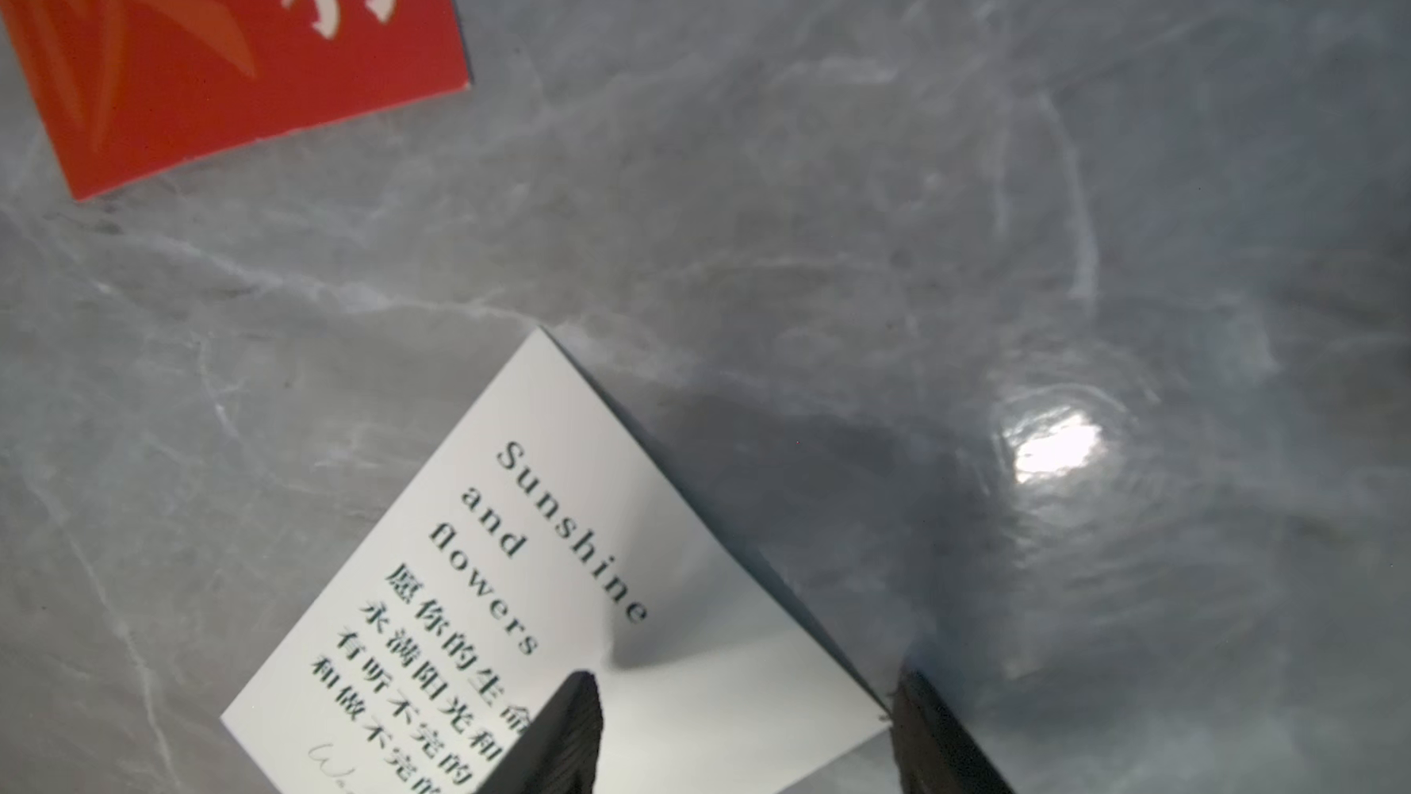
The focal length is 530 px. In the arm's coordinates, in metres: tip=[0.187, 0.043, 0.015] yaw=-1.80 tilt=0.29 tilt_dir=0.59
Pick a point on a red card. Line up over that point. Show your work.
Red card: pixel (189, 45)
Where the gripper would land: (754, 668)
Offset right in the picture ≈ -0.101 m
Offset up in the picture ≈ 0.104 m
Picture right, in the arm's axes = (cos(yaw), sin(yaw)) = (cos(-1.80), sin(-1.80)) = (-0.227, -0.974)
Picture up, in the arm's axes = (-sin(yaw), cos(yaw)) = (0.974, -0.227)
Move = offset right × picture right + offset up × picture up = -0.101 × (-0.227, -0.974) + 0.104 × (0.974, -0.227) = (0.124, 0.075) m
New position = tip + move = (0.187, 0.043) + (0.124, 0.075) = (0.311, 0.118) m
Distance to move = √(0.124² + 0.075²) = 0.145 m
Lined up before moving (within 0.02 m)? 0.145 ≥ 0.02, so no
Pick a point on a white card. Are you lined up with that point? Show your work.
White card: pixel (538, 564)
Where the gripper would land: (754, 668)
Offset right in the picture ≈ -0.044 m
Offset up in the picture ≈ 0.015 m
Picture right, in the arm's axes = (cos(yaw), sin(yaw)) = (cos(-1.80), sin(-1.80)) = (-0.227, -0.974)
Picture up, in the arm's axes = (-sin(yaw), cos(yaw)) = (0.974, -0.227)
Move = offset right × picture right + offset up × picture up = -0.044 × (-0.227, -0.974) + 0.015 × (0.974, -0.227) = (0.025, 0.039) m
New position = tip + move = (0.187, 0.043) + (0.025, 0.039) = (0.212, 0.082) m
Distance to move = √(0.025² + 0.039²) = 0.046 m
Lined up (within 0.02 m)? 0.046 ≥ 0.02, so no
